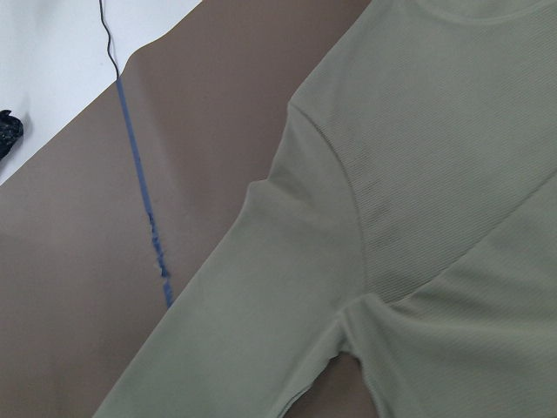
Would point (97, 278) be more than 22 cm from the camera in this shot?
yes
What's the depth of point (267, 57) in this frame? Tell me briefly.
About 41.2 cm.
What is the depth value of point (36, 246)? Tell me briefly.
The camera is 58.6 cm from point (36, 246).
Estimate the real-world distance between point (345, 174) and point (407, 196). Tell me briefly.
It's about 5.8 cm.
